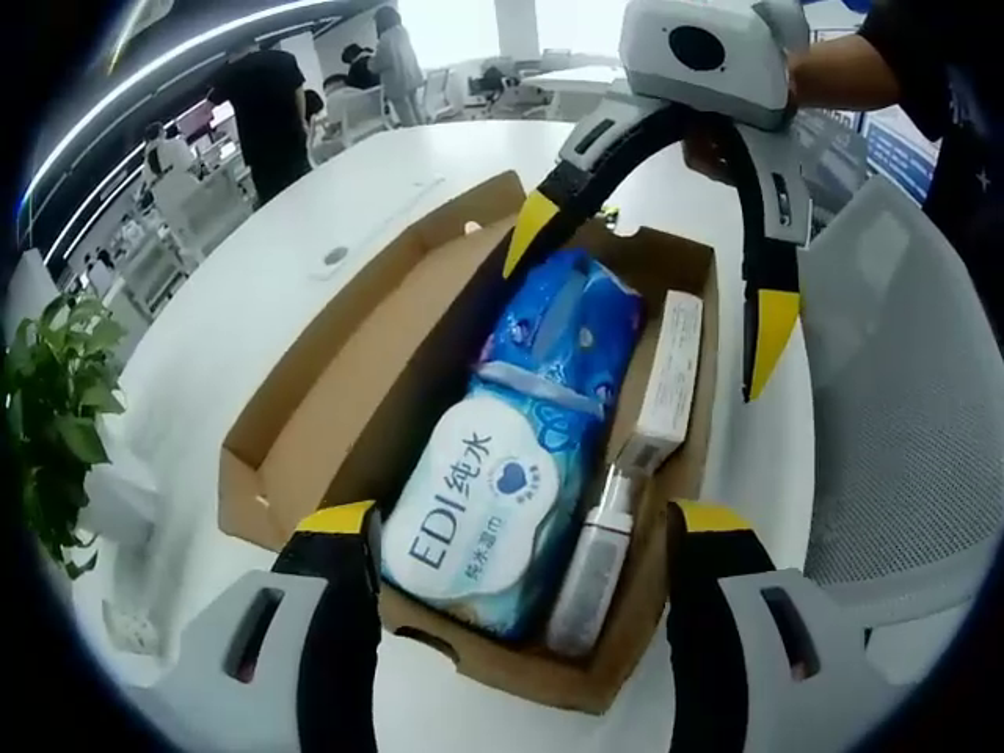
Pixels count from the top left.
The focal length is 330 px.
Input: narrower than 0.11 m, the blue tissue pack located at column 479, row 532? Write 1 for yes and 0 for no.
Output: 1
Input: Work out how far the cardboard shoe box is from the camera's viewpoint. (in m)
Output: Depth: 0.17 m.
